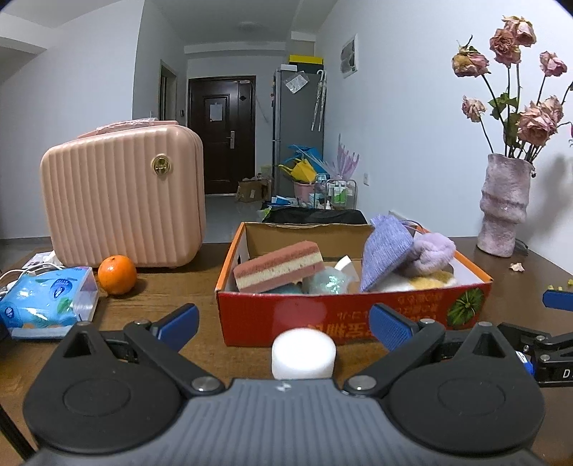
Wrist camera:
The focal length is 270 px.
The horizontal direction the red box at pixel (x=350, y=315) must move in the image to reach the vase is right.
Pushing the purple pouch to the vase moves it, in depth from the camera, farther
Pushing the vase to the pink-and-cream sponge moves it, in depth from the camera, closer
